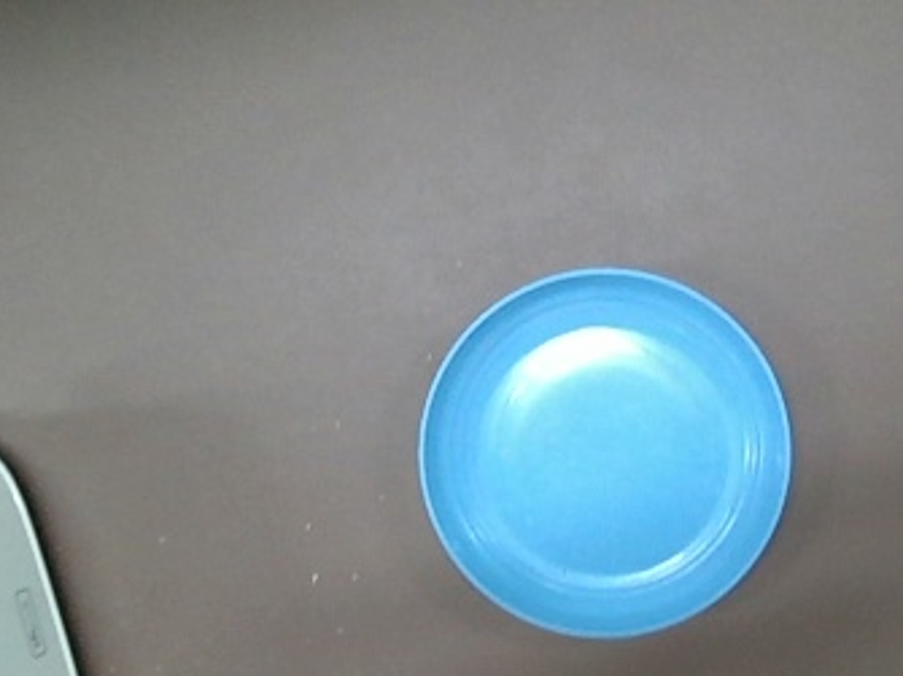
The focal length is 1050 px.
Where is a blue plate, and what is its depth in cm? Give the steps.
Location: (607, 421)
Edge pixels: (421, 453), (788, 453)
Size in pixels = 788 - 421 = 367 px
True size: about 19.7 cm
Depth = focal length * true size / size in pixels = 1050 * 19.7 / 367 = 56.4 cm
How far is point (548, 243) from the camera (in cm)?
57.1
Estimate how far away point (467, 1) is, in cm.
55.6
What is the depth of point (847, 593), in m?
0.591
